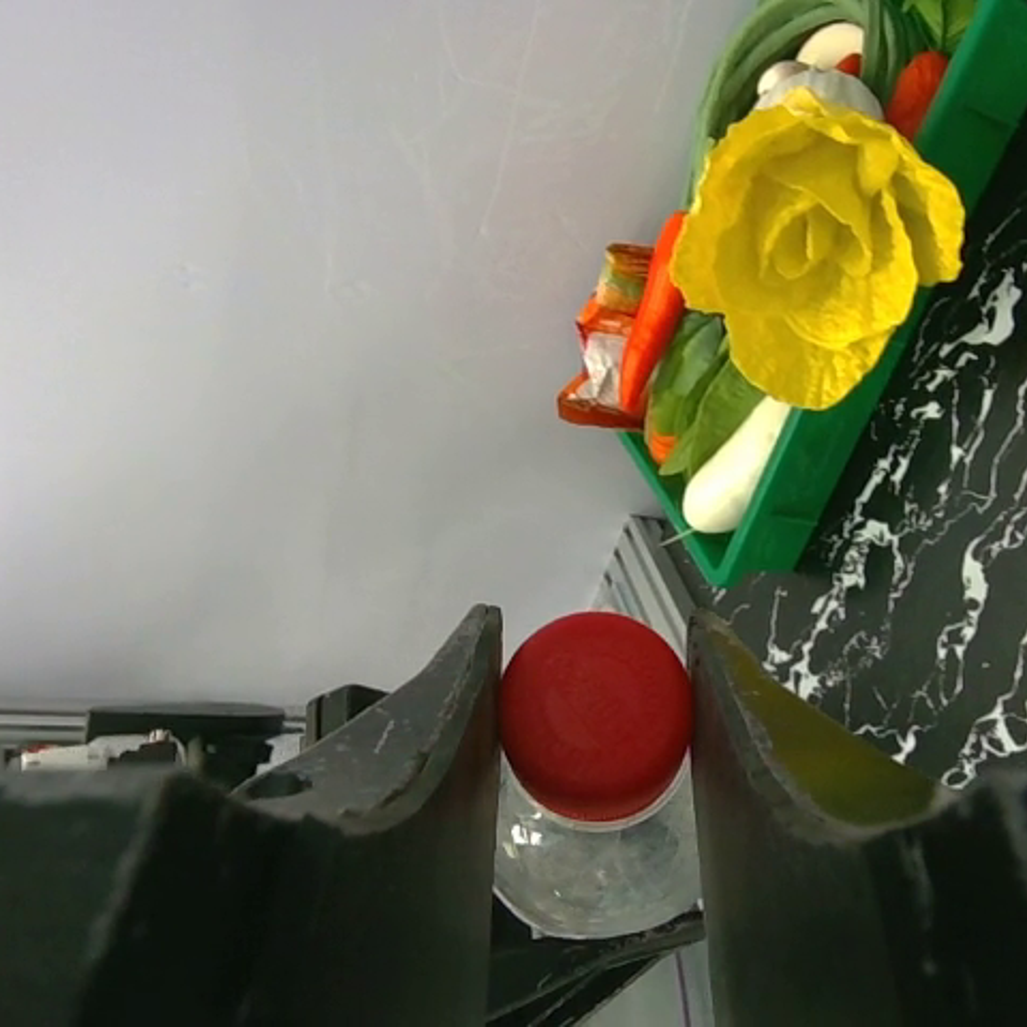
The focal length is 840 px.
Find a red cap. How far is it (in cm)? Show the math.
Location: (593, 700)
Endpoints: (595, 612), (595, 820)
Size in pixels = 820 - 612 = 208 px
Actual size ≈ 3.2 cm
Depth = focal length × actual size / size in pixels = 840 × 3.2 / 208 = 12.9 cm
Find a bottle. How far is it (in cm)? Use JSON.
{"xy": [602, 754], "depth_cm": 12.5}
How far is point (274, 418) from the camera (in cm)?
67.9
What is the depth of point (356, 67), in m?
0.55
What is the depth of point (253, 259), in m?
0.60
